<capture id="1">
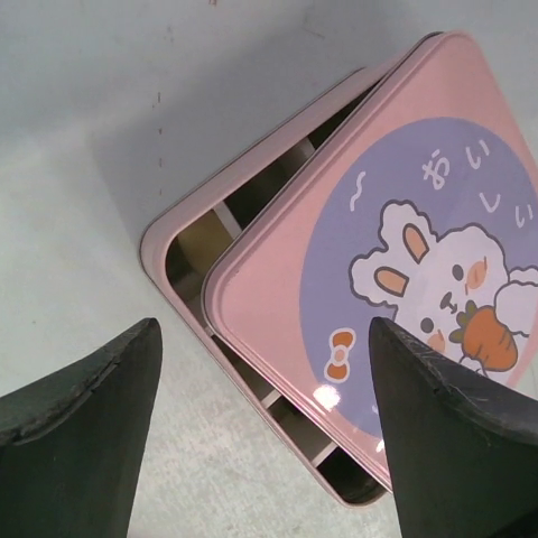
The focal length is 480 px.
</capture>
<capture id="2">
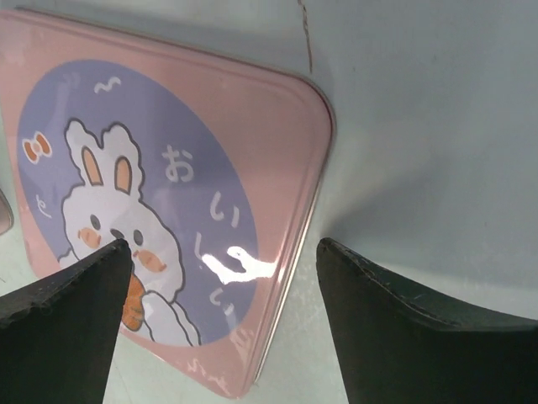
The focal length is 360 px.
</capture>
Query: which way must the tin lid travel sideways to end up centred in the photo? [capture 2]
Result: right
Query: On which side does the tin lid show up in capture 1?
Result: right
